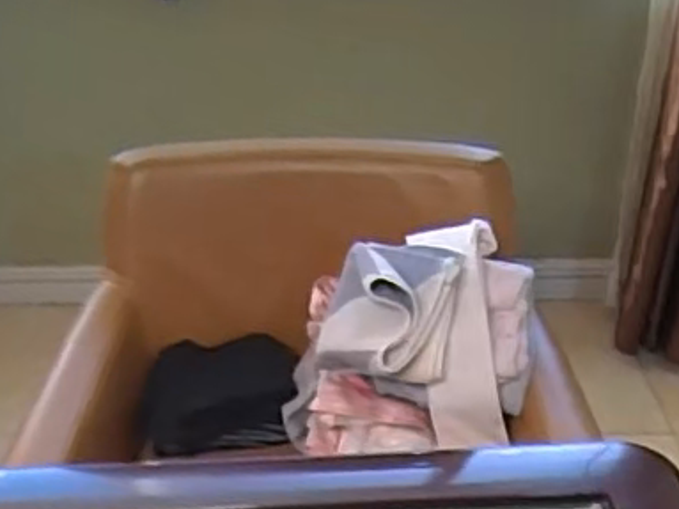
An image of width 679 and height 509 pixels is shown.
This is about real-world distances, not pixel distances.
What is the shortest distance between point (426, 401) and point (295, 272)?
30.0cm

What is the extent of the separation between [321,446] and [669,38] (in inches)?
46.28

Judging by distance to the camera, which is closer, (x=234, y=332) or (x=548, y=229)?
(x=234, y=332)

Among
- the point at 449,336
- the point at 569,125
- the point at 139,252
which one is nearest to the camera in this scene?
the point at 449,336

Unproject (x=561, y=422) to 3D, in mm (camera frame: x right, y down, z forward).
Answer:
(267, 203, 1221)

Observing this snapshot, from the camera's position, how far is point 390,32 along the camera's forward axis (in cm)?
235.1

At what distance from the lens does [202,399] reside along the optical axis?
1.478 meters

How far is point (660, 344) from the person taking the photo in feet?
7.461

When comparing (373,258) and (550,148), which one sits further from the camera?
(550,148)

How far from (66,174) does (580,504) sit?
1.904 metres

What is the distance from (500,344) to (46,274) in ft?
5.462

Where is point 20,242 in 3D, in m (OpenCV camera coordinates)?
(-0.819, -0.032, 2.550)

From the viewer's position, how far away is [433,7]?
230.0 centimetres

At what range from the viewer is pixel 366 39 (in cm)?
238.4

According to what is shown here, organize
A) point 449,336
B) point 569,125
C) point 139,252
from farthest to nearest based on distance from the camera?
1. point 569,125
2. point 139,252
3. point 449,336

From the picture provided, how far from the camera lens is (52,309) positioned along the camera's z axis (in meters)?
2.644

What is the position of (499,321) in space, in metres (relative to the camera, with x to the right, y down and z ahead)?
(0.201, 0.085, 1.275)

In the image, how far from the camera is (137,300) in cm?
143.8

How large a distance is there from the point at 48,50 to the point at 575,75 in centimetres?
121.5

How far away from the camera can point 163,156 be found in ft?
4.623

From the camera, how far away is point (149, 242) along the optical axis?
1.421 metres

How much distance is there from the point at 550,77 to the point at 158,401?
1.280m

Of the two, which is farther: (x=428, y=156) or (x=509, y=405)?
(x=428, y=156)
